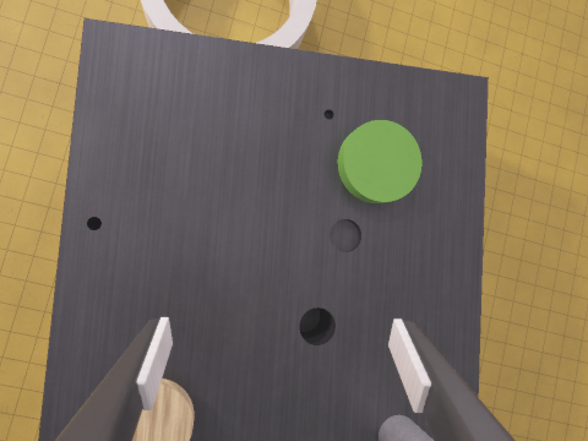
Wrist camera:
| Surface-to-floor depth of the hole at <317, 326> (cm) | 2.4 |
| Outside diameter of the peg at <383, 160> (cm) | 3.6 |
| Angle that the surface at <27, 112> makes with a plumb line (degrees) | 90 |
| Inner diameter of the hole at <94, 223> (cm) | 0.6 |
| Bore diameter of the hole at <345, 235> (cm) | 1.5 |
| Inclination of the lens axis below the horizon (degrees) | 77 |
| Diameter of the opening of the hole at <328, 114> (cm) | 0.5 |
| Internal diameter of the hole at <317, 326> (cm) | 1.6 |
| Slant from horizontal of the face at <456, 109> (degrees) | 0 |
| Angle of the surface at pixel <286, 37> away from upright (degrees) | 90 |
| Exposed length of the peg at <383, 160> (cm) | 0.7 |
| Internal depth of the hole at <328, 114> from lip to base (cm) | 0.4 |
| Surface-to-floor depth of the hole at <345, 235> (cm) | 0.4 |
